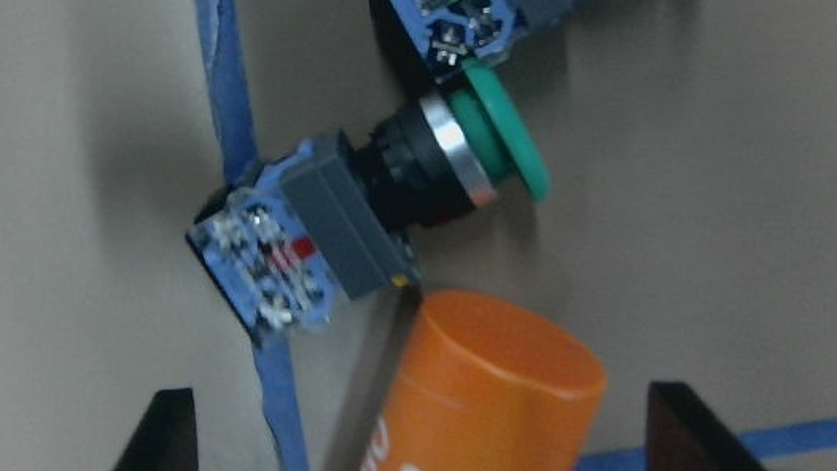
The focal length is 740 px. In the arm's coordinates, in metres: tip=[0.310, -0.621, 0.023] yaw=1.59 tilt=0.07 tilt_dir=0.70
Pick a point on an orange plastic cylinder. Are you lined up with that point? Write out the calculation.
Orange plastic cylinder: pixel (479, 404)
Where the gripper would land: (411, 386)
Gap right in the picture ≈ 0.014 m
Gap up in the picture ≈ 0.001 m
Picture right, in the arm's axes = (cos(yaw), sin(yaw)) = (cos(1.59), sin(1.59)) = (-0.019, 1.000)
Picture up, in the arm's axes = (-sin(yaw), cos(yaw)) = (-1.000, -0.019)
Move = gap right × picture right + gap up × picture up = 0.014 × (-0.019, 1.000) + 0.001 × (-1.000, -0.019) = (-0.001, 0.014) m
Target = tip + move = (0.310, -0.621) + (-0.001, 0.014) = (0.309, -0.607) m
Length of the move = √((-0.001)² + 0.014²) = 0.014 m
Lined up (within 0.02 m)? 0.014 < 0.02, so yes
